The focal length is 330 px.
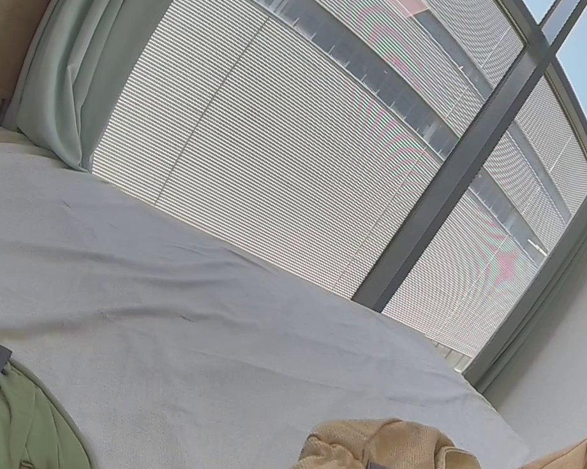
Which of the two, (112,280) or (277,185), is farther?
(277,185)

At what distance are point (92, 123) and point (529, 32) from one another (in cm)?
193.3

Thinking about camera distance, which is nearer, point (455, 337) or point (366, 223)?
point (366, 223)

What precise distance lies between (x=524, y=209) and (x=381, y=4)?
4.209ft

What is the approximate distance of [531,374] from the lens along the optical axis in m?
1.548

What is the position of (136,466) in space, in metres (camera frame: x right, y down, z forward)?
(-0.164, 0.216, 0.263)

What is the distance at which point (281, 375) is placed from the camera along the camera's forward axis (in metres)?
0.559

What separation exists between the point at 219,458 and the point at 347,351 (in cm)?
56.1

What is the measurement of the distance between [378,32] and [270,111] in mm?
534

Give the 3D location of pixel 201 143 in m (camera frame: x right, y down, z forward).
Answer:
(-0.317, -0.314, 1.138)

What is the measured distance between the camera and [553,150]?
1528mm

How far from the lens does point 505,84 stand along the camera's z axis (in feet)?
4.612

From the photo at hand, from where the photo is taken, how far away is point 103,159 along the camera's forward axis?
1.047 m

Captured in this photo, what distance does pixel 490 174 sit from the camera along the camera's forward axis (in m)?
1.447

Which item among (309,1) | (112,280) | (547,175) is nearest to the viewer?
(112,280)

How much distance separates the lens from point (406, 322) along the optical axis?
1561 mm

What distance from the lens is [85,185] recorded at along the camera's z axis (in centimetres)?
87.1

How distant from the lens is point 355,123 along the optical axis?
50.79 inches

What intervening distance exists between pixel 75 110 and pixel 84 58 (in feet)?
0.481

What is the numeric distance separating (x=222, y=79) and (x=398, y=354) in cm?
110.7

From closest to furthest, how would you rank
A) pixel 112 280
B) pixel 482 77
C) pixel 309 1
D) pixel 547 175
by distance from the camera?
1. pixel 112 280
2. pixel 309 1
3. pixel 482 77
4. pixel 547 175

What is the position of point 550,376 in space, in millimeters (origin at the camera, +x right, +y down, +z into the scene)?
(1506, 798, 1450)

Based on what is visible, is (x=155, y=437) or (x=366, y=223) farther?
(x=366, y=223)
